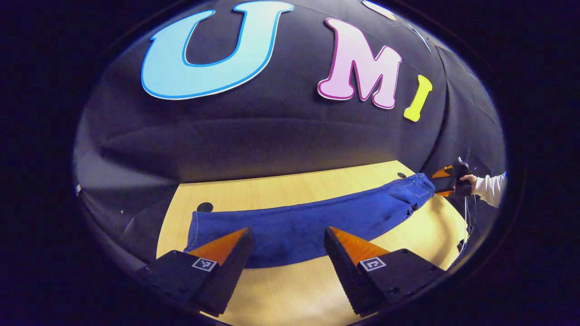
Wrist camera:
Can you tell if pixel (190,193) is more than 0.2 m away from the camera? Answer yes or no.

yes

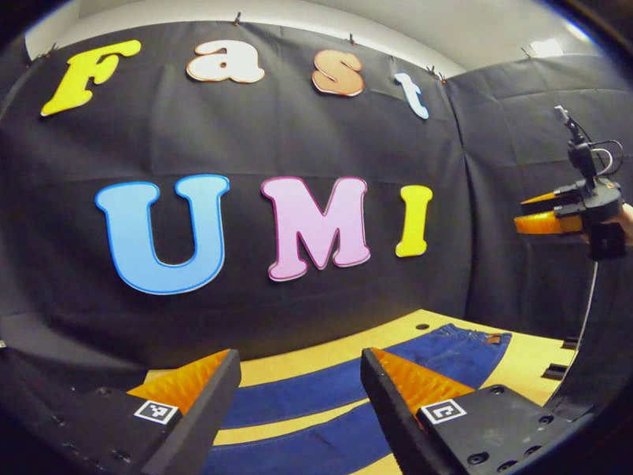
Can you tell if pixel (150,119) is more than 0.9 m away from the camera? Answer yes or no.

no

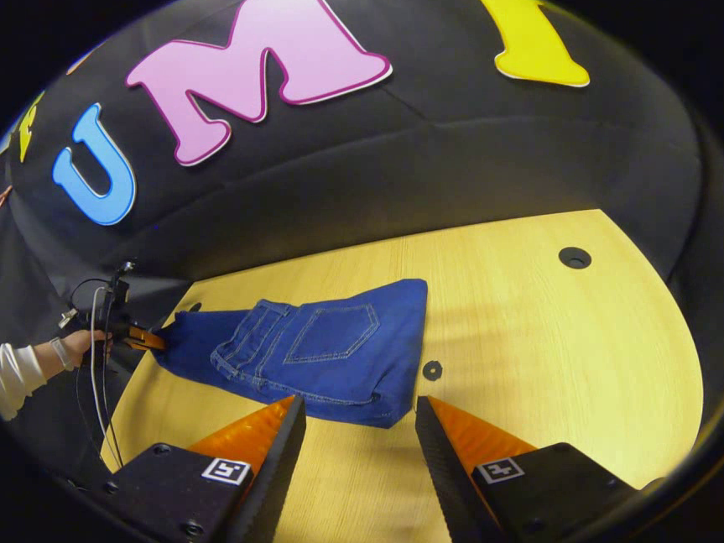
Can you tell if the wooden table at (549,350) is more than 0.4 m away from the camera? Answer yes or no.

no

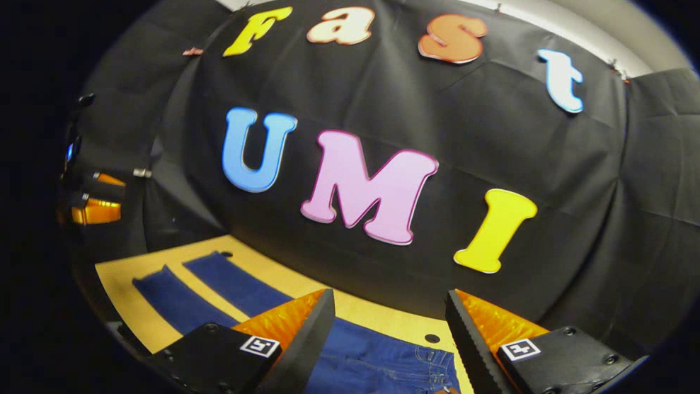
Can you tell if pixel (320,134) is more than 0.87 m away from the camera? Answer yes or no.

no

